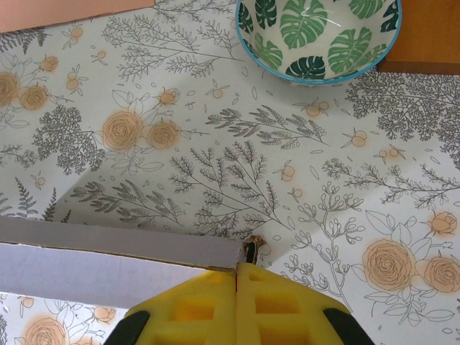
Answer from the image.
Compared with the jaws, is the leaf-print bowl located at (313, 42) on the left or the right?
Right, that's it.
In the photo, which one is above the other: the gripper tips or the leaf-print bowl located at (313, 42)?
In the photo, the leaf-print bowl located at (313, 42) is above the gripper tips.
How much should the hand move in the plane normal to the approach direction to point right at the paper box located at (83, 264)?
Translate 2.1 inches left and 0.0 inches up.
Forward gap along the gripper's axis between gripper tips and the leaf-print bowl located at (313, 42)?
8.4 inches ahead.
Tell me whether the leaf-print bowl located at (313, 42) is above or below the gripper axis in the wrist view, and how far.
2.8 inches up in the wrist view.
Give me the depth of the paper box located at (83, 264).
Around 3.9 inches.
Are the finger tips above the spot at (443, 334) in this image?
Yes.
